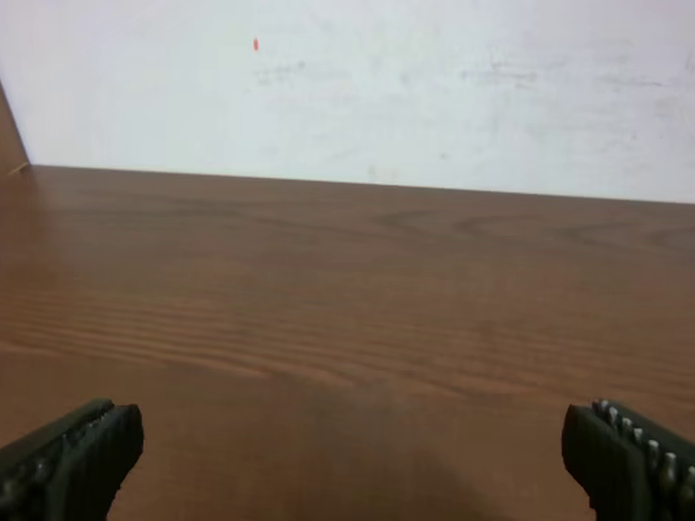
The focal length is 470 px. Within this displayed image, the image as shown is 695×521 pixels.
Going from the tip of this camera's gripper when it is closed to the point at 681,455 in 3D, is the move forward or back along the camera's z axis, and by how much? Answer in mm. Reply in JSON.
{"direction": "back", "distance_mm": 25}

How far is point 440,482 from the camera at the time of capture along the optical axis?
0.858 ft

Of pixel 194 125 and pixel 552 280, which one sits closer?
pixel 552 280

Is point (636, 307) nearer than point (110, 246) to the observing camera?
Yes

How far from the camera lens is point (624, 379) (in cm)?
32.5

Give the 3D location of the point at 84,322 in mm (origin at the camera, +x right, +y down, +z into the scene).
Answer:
(-213, 50, 383)

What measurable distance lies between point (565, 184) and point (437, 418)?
0.405 meters

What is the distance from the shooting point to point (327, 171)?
61.8 centimetres

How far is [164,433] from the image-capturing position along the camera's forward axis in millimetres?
290

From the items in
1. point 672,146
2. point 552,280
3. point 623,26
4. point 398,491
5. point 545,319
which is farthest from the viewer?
point 672,146

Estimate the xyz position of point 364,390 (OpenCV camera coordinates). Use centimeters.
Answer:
(1.1, 8.8, 32.0)

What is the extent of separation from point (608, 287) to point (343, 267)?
0.243 meters

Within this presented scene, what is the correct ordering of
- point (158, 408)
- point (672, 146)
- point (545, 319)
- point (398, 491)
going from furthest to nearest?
point (672, 146), point (545, 319), point (158, 408), point (398, 491)

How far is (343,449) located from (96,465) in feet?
0.705

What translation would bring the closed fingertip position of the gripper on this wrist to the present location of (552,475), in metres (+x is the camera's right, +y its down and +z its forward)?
(0.116, 0.089, 0.169)

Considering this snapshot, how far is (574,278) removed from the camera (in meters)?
0.432

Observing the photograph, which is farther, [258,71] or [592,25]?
[258,71]

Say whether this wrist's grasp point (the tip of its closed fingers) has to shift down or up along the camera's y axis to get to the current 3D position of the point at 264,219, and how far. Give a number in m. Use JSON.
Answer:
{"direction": "up", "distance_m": 0.081}

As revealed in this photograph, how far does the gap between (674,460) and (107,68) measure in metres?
0.681

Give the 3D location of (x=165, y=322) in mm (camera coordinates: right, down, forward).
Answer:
(-147, 50, 382)

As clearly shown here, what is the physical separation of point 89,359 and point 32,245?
217mm

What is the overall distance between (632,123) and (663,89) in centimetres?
4.5

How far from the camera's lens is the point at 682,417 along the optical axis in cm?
29.7

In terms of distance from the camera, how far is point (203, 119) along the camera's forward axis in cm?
60.6

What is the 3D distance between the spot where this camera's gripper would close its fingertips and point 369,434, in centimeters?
20.8

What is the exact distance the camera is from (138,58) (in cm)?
57.6

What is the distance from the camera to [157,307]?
399 millimetres
